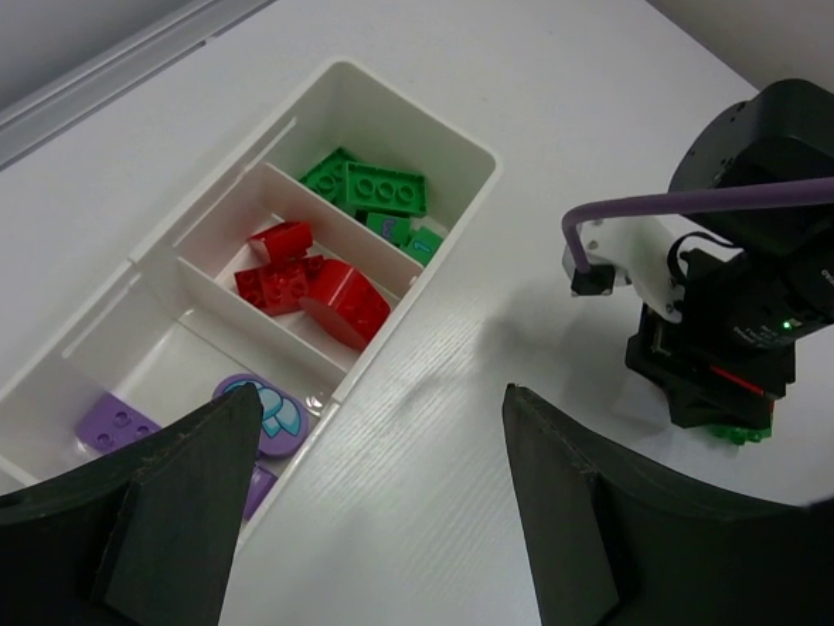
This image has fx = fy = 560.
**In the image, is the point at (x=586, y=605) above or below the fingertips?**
Below.

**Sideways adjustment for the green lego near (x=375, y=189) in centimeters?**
1.2 centimeters left.

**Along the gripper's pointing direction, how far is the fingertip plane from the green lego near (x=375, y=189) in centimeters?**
About 25.5 centimeters.

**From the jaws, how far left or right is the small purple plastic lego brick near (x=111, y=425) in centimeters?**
17.3 centimeters left.

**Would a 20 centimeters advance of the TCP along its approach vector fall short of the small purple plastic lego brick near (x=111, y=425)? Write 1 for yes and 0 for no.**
0

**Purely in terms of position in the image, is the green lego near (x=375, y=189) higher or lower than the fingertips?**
Higher.

